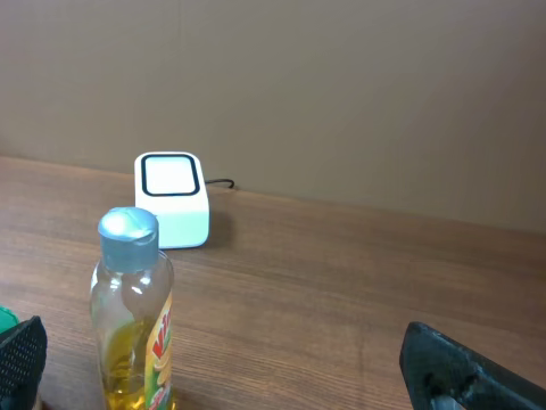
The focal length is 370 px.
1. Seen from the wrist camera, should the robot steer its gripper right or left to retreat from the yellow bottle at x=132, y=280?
Right.
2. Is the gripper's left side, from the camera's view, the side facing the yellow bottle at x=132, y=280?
Yes.
